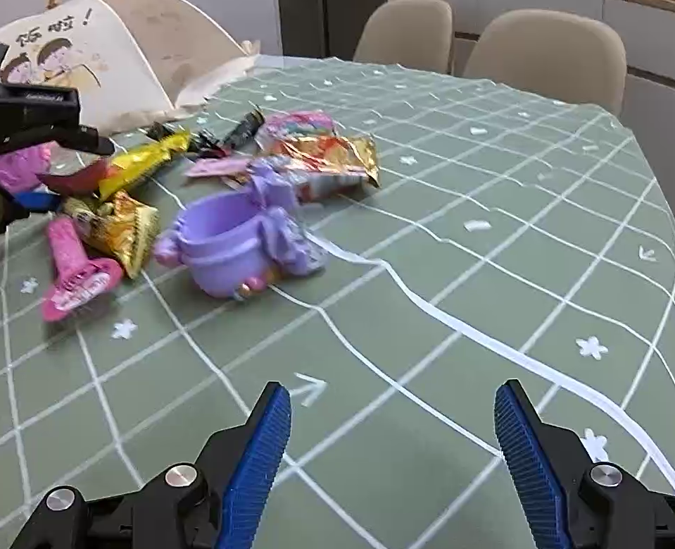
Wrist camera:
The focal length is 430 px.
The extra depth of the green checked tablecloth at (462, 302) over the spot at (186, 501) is 12.2 cm.
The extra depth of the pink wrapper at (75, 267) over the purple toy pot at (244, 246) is 3.1 cm.
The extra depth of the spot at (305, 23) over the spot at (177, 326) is 162.8 cm.
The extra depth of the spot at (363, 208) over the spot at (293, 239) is 7.4 cm.
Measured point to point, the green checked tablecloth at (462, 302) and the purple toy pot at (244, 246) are 10.1 cm apart.
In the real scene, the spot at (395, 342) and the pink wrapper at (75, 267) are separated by 18.6 cm, point to point.
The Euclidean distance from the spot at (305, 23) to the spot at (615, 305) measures 206.3 cm.
